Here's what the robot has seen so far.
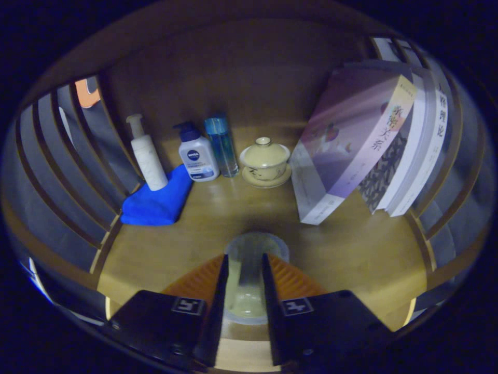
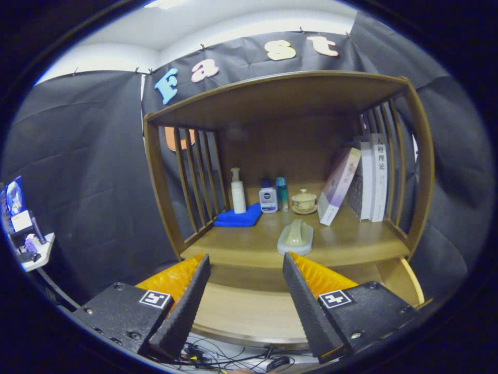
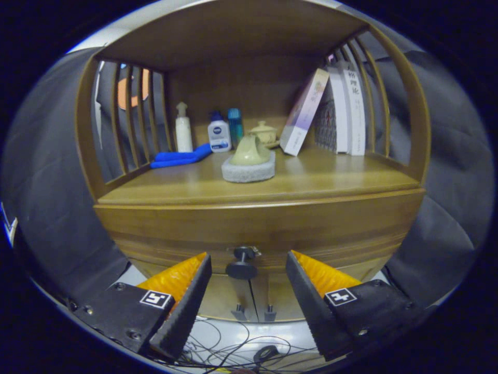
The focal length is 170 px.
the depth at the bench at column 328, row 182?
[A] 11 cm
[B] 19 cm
[B]

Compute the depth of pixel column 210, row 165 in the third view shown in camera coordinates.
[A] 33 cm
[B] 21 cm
[A]

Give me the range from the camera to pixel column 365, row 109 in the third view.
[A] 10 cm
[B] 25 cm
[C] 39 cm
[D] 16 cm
[B]

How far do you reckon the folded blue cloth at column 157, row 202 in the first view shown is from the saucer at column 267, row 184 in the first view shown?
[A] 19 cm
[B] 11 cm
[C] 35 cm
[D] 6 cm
[A]

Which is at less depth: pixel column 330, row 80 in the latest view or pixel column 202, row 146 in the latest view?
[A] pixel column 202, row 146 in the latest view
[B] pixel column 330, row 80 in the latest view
[B]

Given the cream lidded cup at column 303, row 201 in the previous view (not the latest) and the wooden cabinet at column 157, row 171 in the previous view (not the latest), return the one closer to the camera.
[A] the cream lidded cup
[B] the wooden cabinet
[B]

